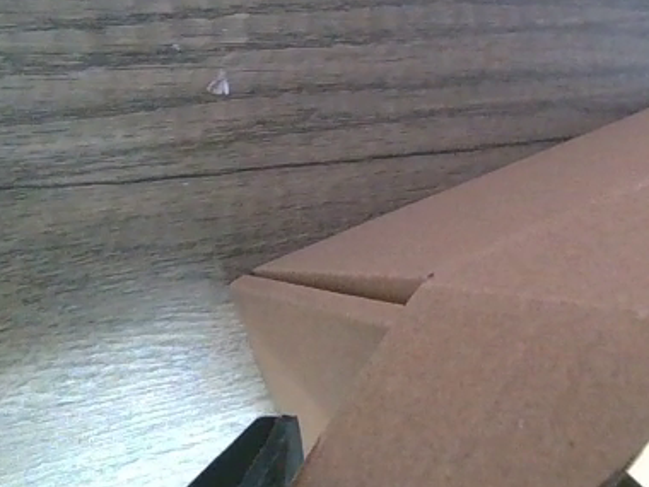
### Which way, up or down in its own camera frame, should the end effector shift to point directly at the box at column 607, row 306? Tell me briefly.
Up, in the camera frame.

### Is the box at column 607, row 306 sitting left or right of the fingertips? Answer in a sentence.
Pretty sure it's right.

